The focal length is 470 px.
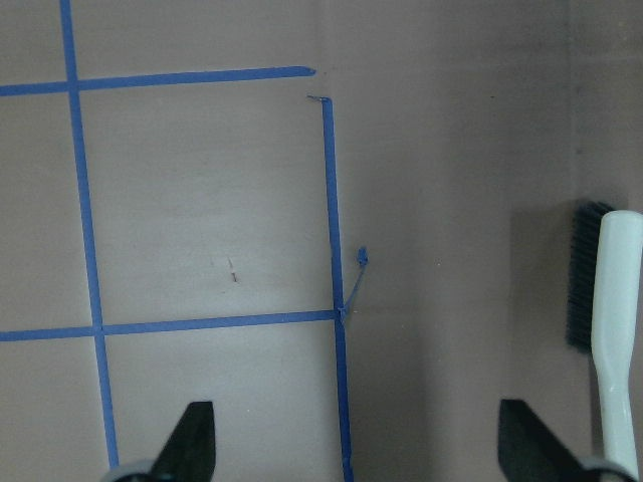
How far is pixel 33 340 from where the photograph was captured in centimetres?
46.5

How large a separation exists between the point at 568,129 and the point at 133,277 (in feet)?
1.487

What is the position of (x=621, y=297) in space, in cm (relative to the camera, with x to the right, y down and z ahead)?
(26.4, 4.9, 41.3)

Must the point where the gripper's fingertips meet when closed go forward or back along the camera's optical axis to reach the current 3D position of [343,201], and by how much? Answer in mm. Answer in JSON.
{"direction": "forward", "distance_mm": 299}

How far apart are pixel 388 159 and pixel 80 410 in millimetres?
400

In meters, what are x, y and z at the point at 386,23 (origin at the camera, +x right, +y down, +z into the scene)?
(0.059, -0.209, 0.444)

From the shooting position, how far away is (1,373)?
1.534ft

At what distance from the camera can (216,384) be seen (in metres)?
0.474

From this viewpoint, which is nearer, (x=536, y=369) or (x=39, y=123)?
(x=39, y=123)

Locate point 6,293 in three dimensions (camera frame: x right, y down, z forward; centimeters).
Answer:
(-31.5, 5.0, 46.0)

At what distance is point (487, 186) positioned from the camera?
0.461m

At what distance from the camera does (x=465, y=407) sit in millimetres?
481

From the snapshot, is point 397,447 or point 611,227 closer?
point 611,227

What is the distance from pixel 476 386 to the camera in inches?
18.87

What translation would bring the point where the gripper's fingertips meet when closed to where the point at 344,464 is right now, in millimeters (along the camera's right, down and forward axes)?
(8, 173, 324)

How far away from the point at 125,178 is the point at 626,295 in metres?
0.477

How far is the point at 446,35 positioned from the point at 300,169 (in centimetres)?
18.9

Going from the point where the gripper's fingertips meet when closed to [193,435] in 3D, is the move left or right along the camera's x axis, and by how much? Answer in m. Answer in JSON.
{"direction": "left", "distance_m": 0.047}

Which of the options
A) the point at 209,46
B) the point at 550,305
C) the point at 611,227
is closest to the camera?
the point at 611,227

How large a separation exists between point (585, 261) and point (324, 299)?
0.871 ft

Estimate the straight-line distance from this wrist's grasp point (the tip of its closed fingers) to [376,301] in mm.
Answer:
311

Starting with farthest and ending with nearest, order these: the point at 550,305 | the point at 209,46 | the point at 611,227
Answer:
the point at 550,305 > the point at 209,46 > the point at 611,227

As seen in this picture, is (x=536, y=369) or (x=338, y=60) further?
(x=536, y=369)

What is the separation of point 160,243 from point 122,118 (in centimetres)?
12.5

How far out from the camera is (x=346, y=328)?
0.471 m

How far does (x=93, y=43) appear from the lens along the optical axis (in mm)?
440

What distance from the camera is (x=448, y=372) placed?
1.566 feet
